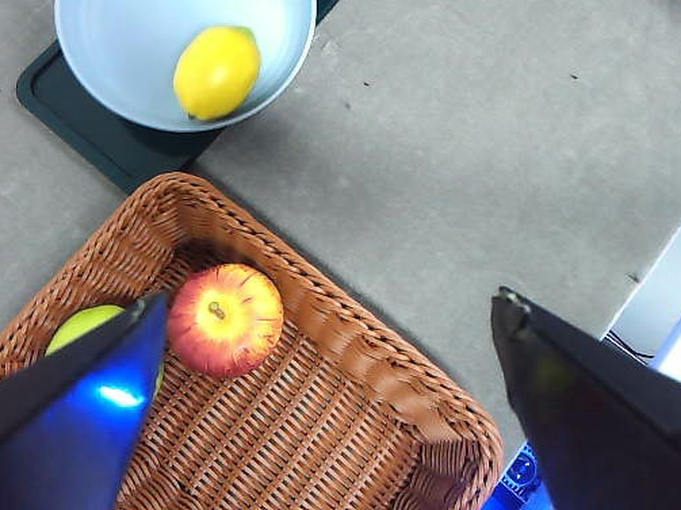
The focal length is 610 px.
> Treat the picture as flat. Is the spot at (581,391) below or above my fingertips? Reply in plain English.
In the picture, the spot at (581,391) is below the fingertips.
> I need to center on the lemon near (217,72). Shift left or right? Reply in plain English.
From the hand's current position, the lemon near (217,72) is to the left.
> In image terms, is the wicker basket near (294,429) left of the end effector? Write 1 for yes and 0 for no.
1
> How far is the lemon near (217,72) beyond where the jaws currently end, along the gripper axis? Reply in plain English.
The along-axis distance from the fingertips to the lemon near (217,72) works out to 340 millimetres.
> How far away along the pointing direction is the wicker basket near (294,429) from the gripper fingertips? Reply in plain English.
Ignoring sideways offset, the wicker basket near (294,429) is ahead of the fingertips along the tool axis by 226 millimetres.
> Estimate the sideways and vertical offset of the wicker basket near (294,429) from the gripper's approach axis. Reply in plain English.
In the tool frame, pointing the fingers straight at the wicker basket near (294,429) calls for a shift of 25 millimetres left and 235 millimetres down.
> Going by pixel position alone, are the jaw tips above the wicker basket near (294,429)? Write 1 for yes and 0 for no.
1.
